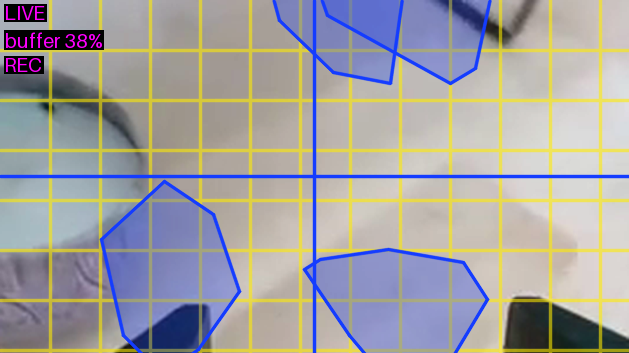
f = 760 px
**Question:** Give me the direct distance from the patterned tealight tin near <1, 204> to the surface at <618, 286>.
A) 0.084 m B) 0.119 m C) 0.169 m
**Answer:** C

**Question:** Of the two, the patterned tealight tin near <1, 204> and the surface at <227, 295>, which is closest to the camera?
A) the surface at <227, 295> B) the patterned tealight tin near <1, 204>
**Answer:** B

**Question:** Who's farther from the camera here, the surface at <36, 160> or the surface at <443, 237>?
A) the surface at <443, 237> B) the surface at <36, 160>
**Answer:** A

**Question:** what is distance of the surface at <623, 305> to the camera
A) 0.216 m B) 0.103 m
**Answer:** A

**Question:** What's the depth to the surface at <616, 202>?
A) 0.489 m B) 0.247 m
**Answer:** B

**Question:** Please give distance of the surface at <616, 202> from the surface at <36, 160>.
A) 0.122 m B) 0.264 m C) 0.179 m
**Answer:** C

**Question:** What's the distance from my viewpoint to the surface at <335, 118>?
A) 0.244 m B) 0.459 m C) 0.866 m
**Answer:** A

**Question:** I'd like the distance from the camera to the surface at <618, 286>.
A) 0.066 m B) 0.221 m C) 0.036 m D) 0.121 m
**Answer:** B

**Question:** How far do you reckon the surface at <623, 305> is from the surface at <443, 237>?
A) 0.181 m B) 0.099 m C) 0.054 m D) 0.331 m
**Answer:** C

